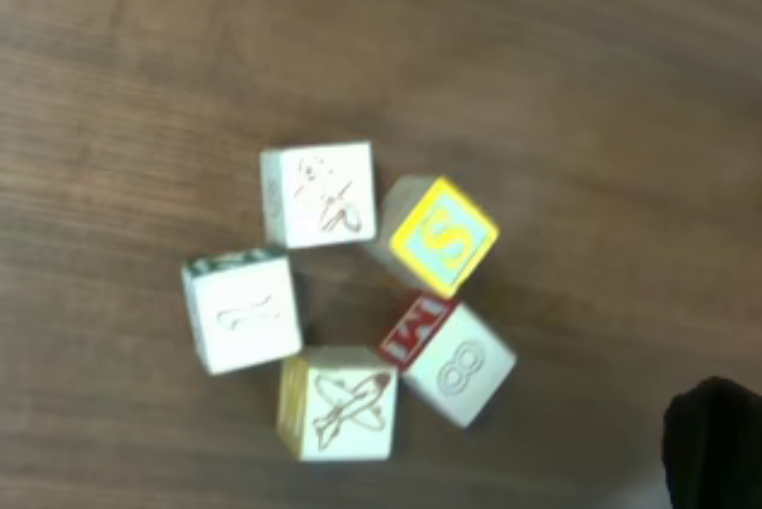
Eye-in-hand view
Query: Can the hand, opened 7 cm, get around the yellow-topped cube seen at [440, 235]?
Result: yes
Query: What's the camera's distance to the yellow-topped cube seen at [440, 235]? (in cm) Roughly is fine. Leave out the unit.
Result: 26
